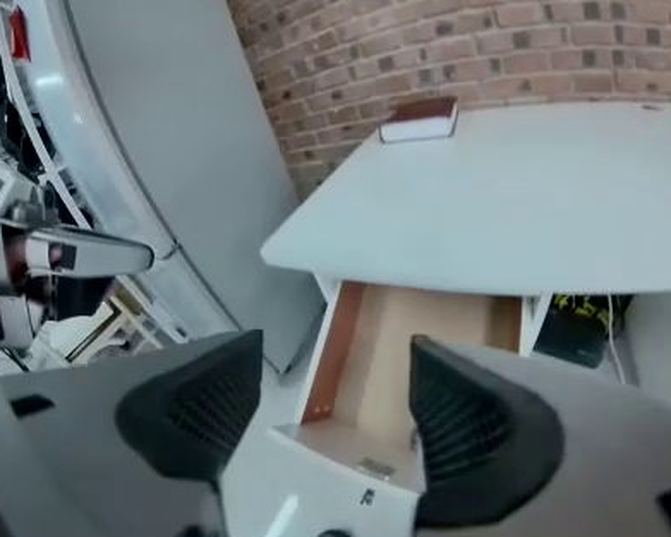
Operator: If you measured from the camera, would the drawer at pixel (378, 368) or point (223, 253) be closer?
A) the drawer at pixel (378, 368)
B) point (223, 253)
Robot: A)
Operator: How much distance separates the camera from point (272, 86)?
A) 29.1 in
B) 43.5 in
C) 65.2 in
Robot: A)
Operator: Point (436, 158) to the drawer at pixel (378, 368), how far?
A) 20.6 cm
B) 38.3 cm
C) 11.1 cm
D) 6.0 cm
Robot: B)
